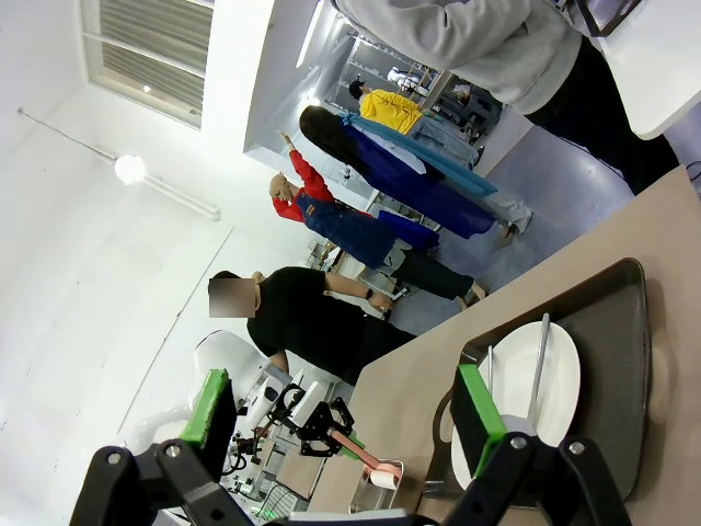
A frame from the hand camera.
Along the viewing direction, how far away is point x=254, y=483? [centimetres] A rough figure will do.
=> ~348 cm.
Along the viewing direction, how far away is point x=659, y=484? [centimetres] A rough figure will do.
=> ~24 cm.
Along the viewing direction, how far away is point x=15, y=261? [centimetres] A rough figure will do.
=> ~361 cm.
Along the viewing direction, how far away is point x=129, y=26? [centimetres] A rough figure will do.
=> ~328 cm.
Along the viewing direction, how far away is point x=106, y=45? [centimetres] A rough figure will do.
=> ~356 cm.
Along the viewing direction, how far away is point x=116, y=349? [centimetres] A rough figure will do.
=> ~408 cm.
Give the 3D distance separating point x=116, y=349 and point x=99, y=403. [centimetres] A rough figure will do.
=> ~70 cm.
